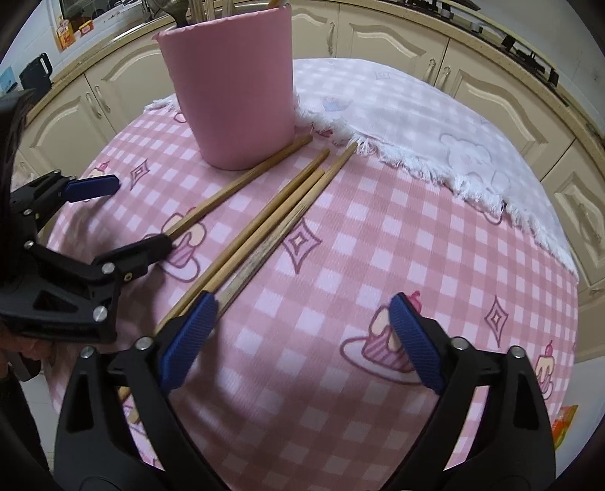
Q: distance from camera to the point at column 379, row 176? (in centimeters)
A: 15.9 centimeters
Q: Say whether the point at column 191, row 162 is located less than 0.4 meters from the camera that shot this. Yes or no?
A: yes
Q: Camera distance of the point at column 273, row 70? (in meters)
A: 0.108 meters
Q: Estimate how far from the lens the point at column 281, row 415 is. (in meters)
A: 0.090 meters
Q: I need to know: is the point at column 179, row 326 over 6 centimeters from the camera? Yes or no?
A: yes
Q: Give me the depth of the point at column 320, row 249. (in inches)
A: 5.3 inches
